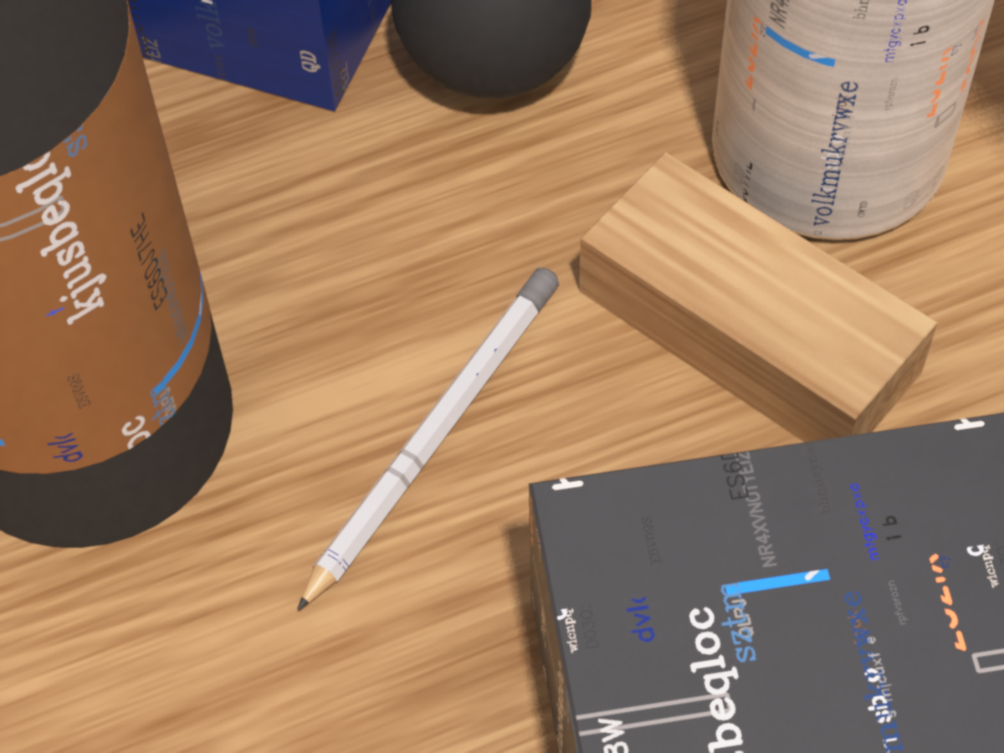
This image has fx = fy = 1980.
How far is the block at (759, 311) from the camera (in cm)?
51.2
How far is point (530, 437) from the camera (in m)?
0.514
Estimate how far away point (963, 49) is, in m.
0.485
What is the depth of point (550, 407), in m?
0.518
